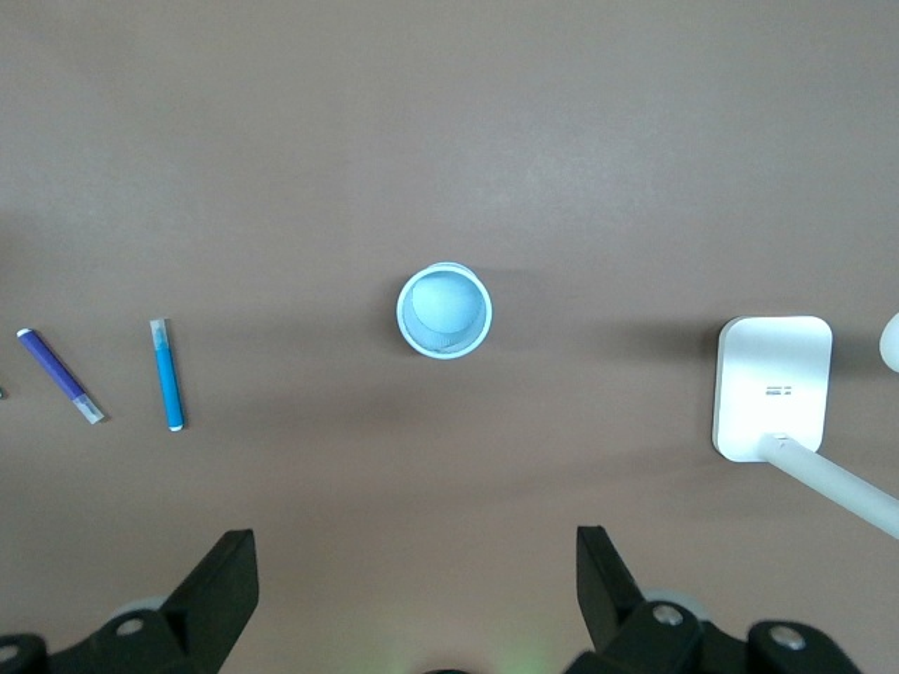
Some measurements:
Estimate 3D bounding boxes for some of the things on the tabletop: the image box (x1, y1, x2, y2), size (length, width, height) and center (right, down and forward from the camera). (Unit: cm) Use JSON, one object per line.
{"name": "light blue cup", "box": [396, 263, 493, 359], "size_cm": [9.5, 8.9, 6.7], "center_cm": [-0.6, -3.0, 57.6]}

